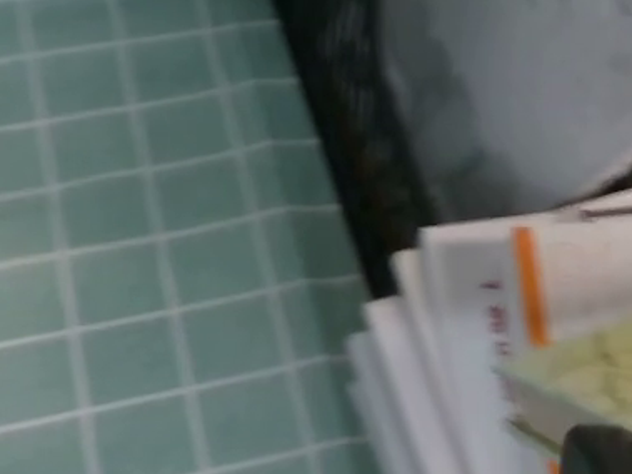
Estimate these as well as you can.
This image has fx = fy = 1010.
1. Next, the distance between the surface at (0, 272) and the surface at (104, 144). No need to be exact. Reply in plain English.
The distance of the surface at (0, 272) from the surface at (104, 144) is about 9 cm.
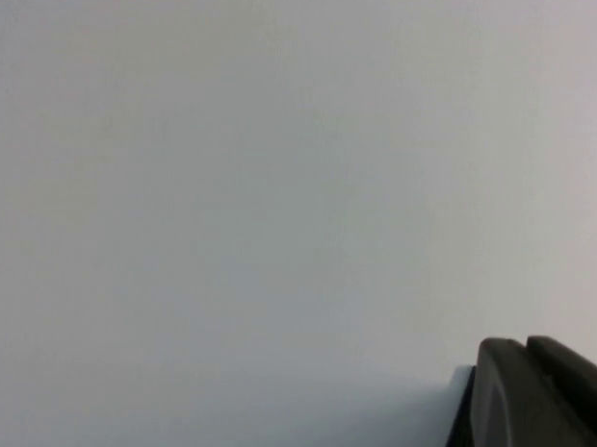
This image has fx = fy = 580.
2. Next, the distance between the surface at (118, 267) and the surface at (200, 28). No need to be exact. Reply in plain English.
The distance of the surface at (118, 267) from the surface at (200, 28) is about 23 cm.
